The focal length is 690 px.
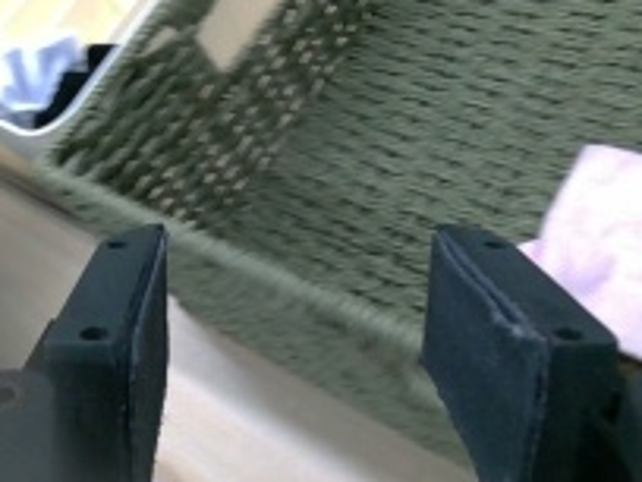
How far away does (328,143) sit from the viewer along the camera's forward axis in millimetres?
349

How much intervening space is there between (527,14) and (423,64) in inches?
2.12

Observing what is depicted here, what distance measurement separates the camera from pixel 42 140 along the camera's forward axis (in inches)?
12.81

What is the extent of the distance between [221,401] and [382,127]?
0.499ft

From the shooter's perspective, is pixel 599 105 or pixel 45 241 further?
pixel 45 241

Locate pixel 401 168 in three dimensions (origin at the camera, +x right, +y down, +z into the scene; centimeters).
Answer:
(3.6, -3.4, 32.6)

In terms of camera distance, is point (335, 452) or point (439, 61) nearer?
point (335, 452)

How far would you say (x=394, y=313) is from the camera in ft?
0.955

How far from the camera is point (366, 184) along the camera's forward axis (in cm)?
32.8

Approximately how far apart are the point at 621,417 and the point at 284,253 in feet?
0.838

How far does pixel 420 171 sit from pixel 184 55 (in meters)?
0.119

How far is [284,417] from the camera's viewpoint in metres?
0.290

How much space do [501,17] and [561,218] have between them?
0.130m

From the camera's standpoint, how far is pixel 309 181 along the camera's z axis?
34.0cm

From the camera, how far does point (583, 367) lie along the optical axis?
7.4 centimetres

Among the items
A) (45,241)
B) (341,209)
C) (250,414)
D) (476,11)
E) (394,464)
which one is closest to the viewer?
(394,464)

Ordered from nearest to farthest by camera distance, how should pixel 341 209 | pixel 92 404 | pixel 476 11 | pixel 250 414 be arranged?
pixel 92 404 < pixel 250 414 < pixel 341 209 < pixel 476 11

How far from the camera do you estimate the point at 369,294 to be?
0.299 metres

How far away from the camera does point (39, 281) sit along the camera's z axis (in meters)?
0.377

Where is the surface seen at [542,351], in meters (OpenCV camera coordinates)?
(0.023, 0.011, 0.074)

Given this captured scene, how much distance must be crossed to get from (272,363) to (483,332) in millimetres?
226

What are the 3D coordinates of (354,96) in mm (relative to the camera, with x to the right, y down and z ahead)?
(16, -75, 358)

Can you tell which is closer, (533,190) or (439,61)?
(533,190)
